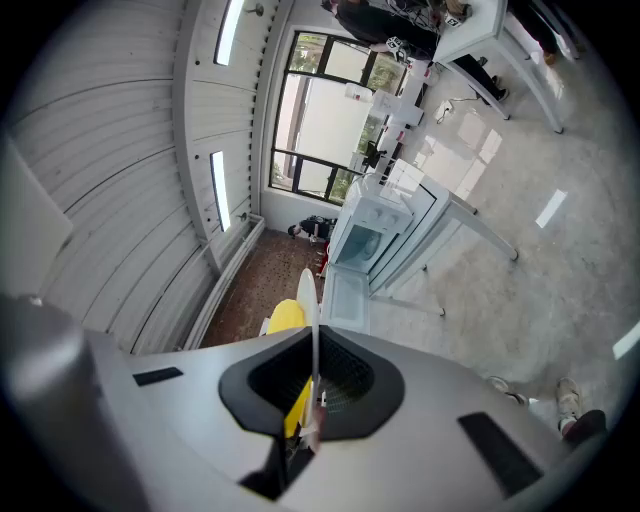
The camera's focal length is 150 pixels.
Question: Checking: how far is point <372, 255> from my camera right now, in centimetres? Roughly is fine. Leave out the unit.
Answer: 79

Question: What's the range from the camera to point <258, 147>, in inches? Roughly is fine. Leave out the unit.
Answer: 106

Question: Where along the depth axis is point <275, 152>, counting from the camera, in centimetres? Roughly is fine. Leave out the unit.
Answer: 310

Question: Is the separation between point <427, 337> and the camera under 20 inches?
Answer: no

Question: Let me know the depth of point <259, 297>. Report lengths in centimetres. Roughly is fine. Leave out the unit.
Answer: 290

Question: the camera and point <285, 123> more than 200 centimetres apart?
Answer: yes

